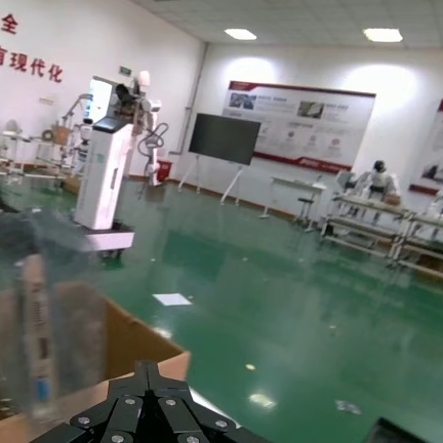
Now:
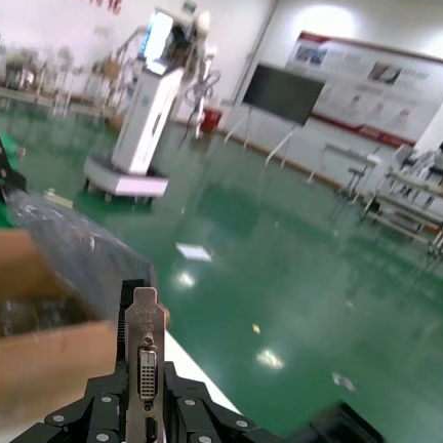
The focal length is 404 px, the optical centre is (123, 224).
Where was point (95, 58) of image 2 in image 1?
[43, 127]
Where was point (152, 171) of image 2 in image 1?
[116, 225]
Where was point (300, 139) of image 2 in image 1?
[249, 178]
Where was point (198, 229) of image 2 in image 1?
[169, 276]
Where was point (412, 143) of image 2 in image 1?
[349, 167]
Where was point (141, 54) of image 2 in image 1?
[86, 118]
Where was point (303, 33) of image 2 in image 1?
[232, 83]
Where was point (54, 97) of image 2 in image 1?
[8, 167]
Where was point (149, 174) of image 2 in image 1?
[114, 228]
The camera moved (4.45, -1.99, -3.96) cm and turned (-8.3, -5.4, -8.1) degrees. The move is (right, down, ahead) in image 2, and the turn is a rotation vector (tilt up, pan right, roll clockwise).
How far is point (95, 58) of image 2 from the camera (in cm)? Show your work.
In image 1: (43, 127)
Lens distortion: small
Without the rotation = (43, 127) rotated by (8.3, 5.4, 8.1) degrees = (98, 56)
Disparity in x = 98 - 95 = 3 px, too small to triangulate
Depth ≈ 705.3 cm
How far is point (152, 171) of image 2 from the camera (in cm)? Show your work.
In image 1: (116, 225)
Lens distortion: small
Without the rotation = (116, 225) rotated by (8.3, 5.4, 8.1) degrees = (158, 168)
Disparity in x = 158 - 152 = 6 px, too small to triangulate
Depth ≈ 366.0 cm
